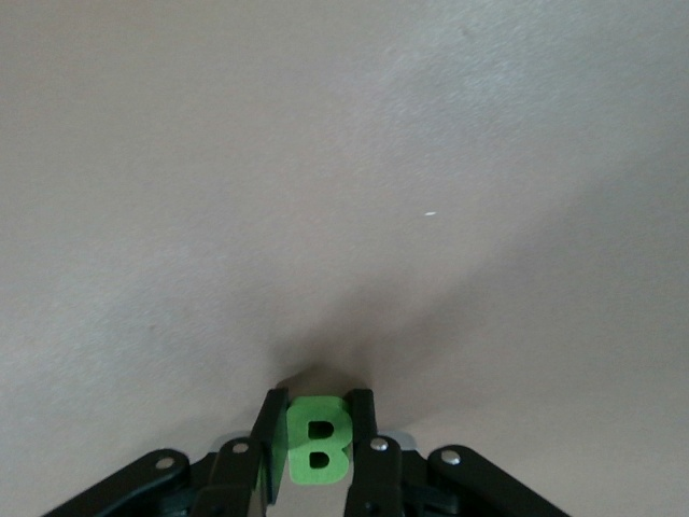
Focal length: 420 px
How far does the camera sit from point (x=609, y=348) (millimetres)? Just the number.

152

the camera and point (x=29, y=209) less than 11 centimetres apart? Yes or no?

no

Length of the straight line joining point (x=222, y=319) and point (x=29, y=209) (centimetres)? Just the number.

8.4

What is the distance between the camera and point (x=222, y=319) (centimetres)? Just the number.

15.7

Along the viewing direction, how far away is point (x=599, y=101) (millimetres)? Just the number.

143

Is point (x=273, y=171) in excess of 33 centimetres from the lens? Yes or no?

no

